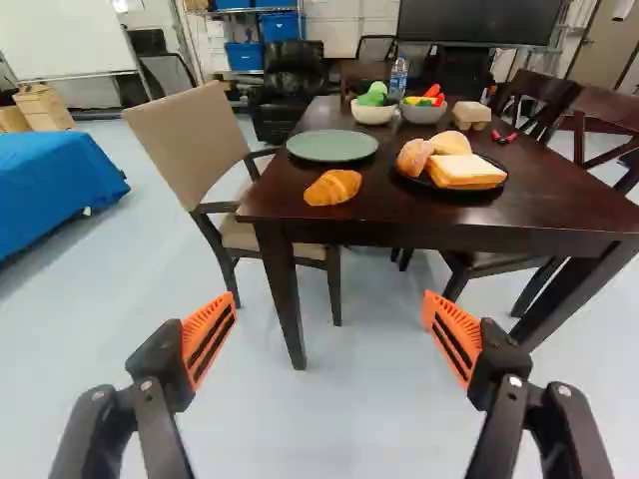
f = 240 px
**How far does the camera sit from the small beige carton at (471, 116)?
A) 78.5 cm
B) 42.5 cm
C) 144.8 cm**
A) 78.5 cm

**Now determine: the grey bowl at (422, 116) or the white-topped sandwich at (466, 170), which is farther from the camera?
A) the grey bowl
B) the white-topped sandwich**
A) the grey bowl

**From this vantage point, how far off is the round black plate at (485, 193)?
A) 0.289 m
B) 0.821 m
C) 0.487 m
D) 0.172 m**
C) 0.487 m

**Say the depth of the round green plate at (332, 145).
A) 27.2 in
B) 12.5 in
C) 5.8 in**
A) 27.2 in

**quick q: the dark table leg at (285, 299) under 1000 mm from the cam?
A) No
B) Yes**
B) Yes

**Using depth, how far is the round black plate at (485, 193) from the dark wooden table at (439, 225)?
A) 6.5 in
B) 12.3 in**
A) 6.5 in

